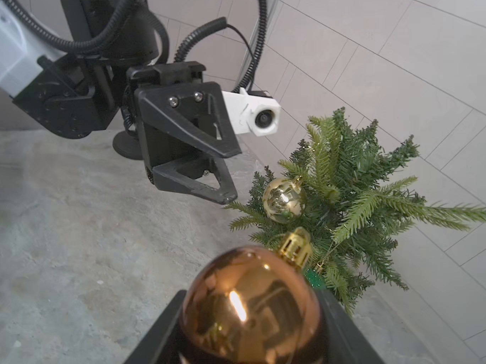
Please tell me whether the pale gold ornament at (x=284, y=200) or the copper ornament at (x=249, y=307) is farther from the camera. The pale gold ornament is further away.
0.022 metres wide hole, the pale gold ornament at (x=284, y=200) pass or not No.
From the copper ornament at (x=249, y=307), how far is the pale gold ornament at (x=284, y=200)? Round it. Approximately 23 centimetres.
